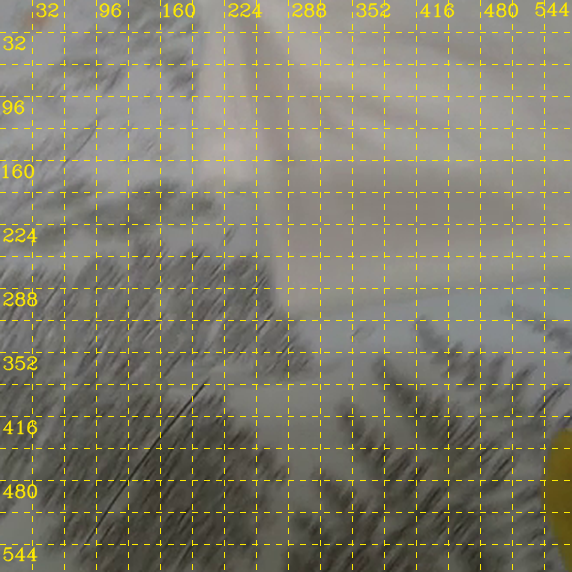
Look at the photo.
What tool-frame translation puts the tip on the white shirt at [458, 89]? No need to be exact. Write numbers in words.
right: ten centimetres; up: zero centimetres; forward: nineteen centimetres
